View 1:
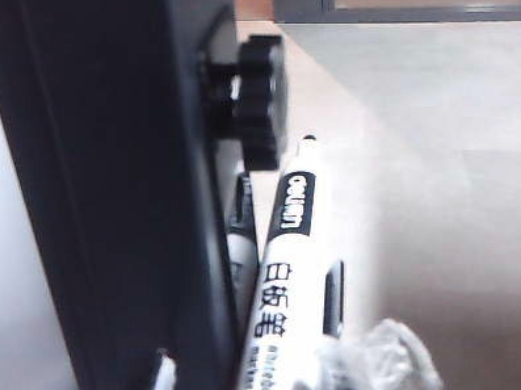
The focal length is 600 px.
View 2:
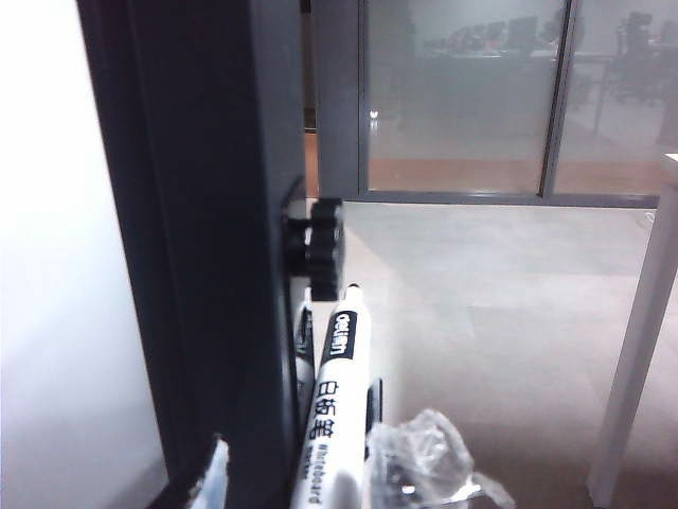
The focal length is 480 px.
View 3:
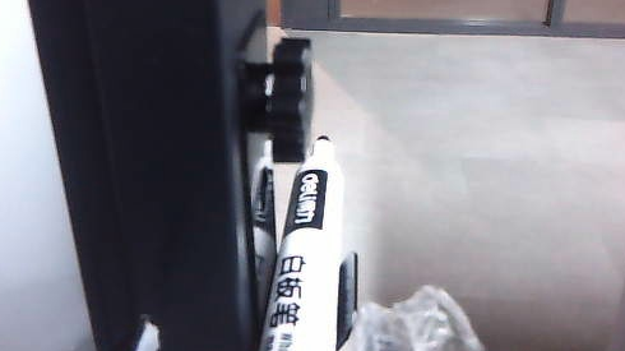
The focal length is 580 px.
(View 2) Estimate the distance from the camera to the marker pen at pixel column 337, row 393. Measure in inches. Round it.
Around 5 in
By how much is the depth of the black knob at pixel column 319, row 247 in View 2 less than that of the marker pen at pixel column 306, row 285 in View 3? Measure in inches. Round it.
1 in
